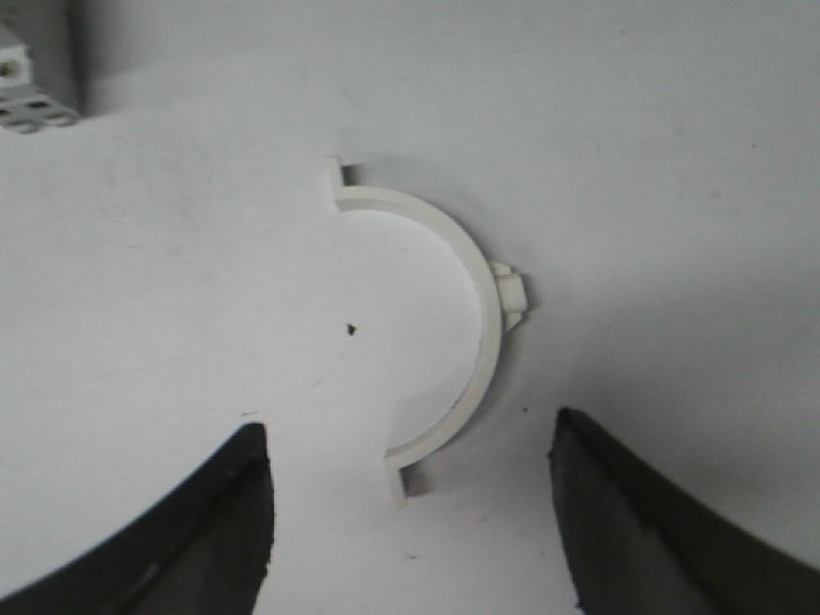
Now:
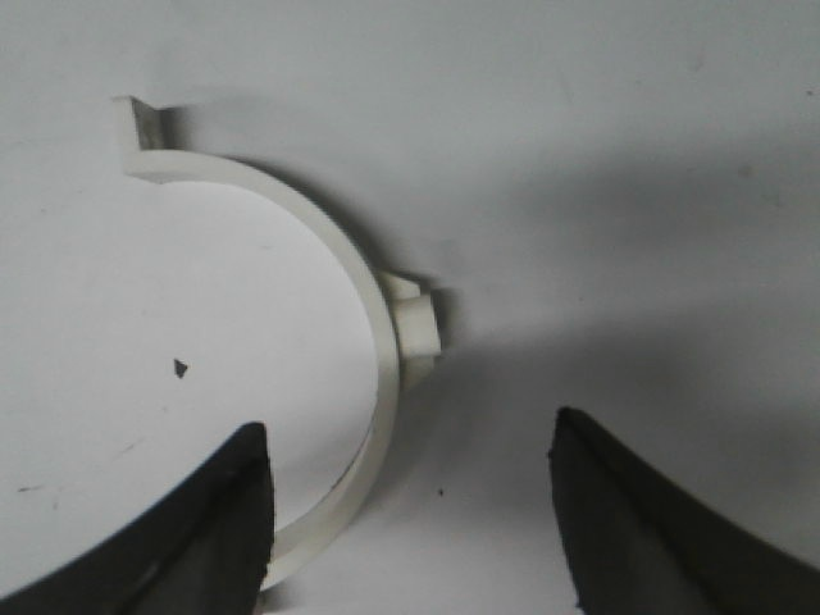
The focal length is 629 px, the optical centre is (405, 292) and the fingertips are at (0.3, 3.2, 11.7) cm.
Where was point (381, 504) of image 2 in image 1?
[484, 418]
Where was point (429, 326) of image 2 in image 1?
[520, 291]
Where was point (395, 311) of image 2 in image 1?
[498, 282]
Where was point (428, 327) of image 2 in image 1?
[519, 292]
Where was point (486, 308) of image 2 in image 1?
[553, 284]
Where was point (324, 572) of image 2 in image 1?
[448, 466]
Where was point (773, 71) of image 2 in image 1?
[729, 133]
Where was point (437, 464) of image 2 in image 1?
[523, 389]
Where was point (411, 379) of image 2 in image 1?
[509, 324]
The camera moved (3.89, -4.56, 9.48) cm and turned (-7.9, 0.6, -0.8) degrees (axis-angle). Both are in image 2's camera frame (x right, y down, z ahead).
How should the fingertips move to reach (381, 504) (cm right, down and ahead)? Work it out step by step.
Same point in image 1: (484, 418)
Lens distortion: small
With the camera's turn undone = (484, 418) rotated by (7.9, -0.6, 0.8) degrees = (475, 331)
Parallax in y = 331 - 504 = -173 px
Pixels from centre = 331 - 292 = 39 px
Depth = (focal length × move down - pixels from centre × move ahead) / parallax = (629 × (-4.56) - 39 × 9.48) / (-173) = (-2868.24 - 369.72) / (-173) = -3237.96 / (-173) = 18.7 cm
Right of the camera = (x - centre x) × depth / focal length = (381 - 405) × 18.7 / 629 = -0.7 cm
Down from the camera = (y - centre y) × depth / focal length = (504 - 292) × 18.7 / 629 = 6.3 cm
Offset = (right, down, depth) - fingertips = (-0.7, 6.3, 18.7) - (0.3, 3.2, 11.7) = (-1.0, 3.1, 7.0) cm
Is that point where the fingertips would close? no
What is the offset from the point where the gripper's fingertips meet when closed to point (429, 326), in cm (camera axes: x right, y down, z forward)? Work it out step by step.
Same point in image 1: (520, 291)
Lens distortion: small
With the camera's turn undone = (520, 291) rotated by (7.9, -0.6, 0.8) degrees = (515, 205)
Parallax in y = 205 - 326 = -121 px
Pixels from centre = 205 - 292 = -87 px
Depth = (focal length × move down - pixels from centre × move ahead) / parallax = (629 × (-4.56) - (-87) × 9.48) / (-121) = (-2868.24 - (-824.76)) / (-121) = -2043.48 / (-121) = 16.9 cm
Right of the camera = (x - centre x) × depth / focal length = (429 - 405) × 16.9 / 629 = 0.6 cm
Down from the camera = (y - centre y) × depth / focal length = (326 - 292) × 16.9 / 629 = 0.9 cm
Offset = (right, down, depth) - fingertips = (0.6, 0.9, 16.9) - (0.3, 3.2, 11.7) = (0.3, -2.3, 5.2) cm
Is that point where the fingertips would close? no
